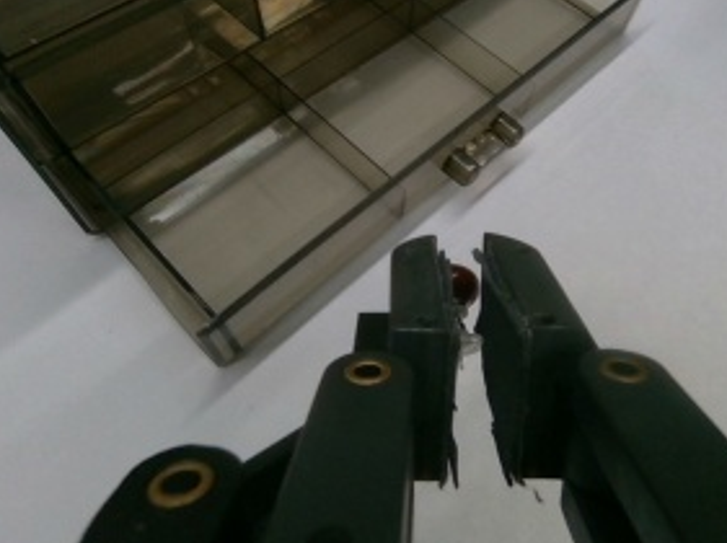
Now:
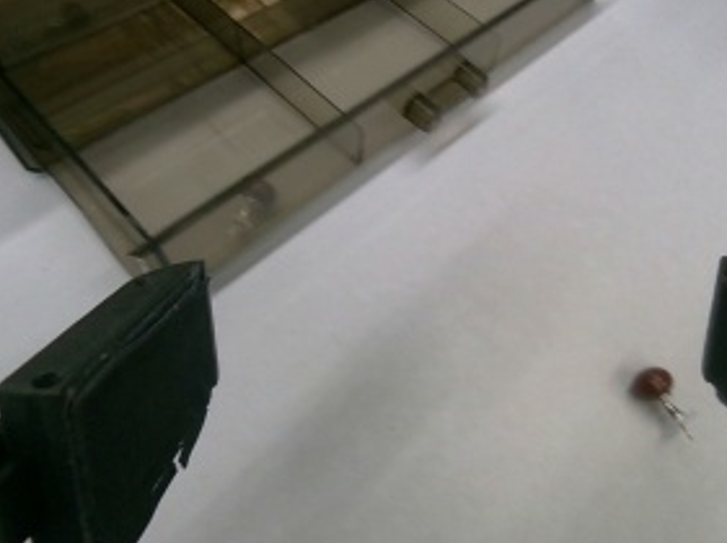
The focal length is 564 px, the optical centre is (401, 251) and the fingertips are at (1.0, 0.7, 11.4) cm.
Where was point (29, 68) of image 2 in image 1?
[90, 143]
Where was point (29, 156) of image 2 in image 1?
[89, 220]
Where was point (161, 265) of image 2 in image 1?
[226, 338]
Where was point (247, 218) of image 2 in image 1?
[302, 282]
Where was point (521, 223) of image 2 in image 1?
[557, 273]
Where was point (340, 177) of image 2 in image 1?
[384, 230]
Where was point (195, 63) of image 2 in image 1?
[240, 118]
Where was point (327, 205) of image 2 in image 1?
[372, 258]
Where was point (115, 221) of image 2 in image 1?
[181, 297]
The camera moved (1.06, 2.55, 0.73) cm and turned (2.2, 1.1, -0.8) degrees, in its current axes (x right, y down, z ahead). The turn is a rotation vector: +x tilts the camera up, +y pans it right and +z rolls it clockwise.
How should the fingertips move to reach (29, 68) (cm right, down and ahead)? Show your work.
Same point in image 1: (90, 143)
Lens distortion: small
Corrected for the turn = (90, 143) rotated by (-2.2, -1.1, 0.8) degrees = (79, 160)
Disparity in y = 160 - 68 = 92 px
Pixels from centre = 160 - 251 = -91 px
Depth = (focal length · move down - pixels from centre · move ahead) / disparity = (564 · 2.55 - (-91) · 0.73) / 92 = (1438.2 - (-66.43)) / 92 = 1504.63 / 92 = 16.4 cm
Right of the camera = (x - centre x) · depth / focal length = (29 - 401) · 16.4 / 564 = -10.8 cm
Down from the camera = (y - centre y) · depth / focal length = (68 - 251) · 16.4 / 564 = -5.3 cm
From the fingertips = (right, down, depth) - fingertips = (-10.8, -5.3, 16.4) - (1.0, 0.7, 11.4) = (-11.8, -6.0, 5.0) cm
Between the fingers? no
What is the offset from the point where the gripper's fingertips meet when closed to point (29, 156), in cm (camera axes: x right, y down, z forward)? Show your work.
Same point in image 1: (89, 220)
Lens distortion: small
Corrected for the turn = (89, 220) rotated by (-2.2, -1.1, 0.8) degrees = (76, 237)
Disparity in y = 237 - 156 = 81 px
Pixels from centre = 237 - 251 = -14 px
Depth = (focal length · move down - pixels from centre · move ahead) / disparity = (564 · 2.55 - (-14) · 0.73) / 81 = (1438.2 - (-10.22)) / 81 = 1448.42 / 81 = 17.9 cm
Right of the camera = (x - centre x) · depth / focal length = (29 - 401) · 17.9 / 564 = -11.8 cm
Down from the camera = (y - centre y) · depth / focal length = (156 - 251) · 17.9 / 564 = -3.0 cm
From the fingertips = (right, down, depth) - fingertips = (-11.8, -3.0, 17.9) - (1.0, 0.7, 11.4) = (-12.8, -3.7, 6.5) cm
Between the fingers? no
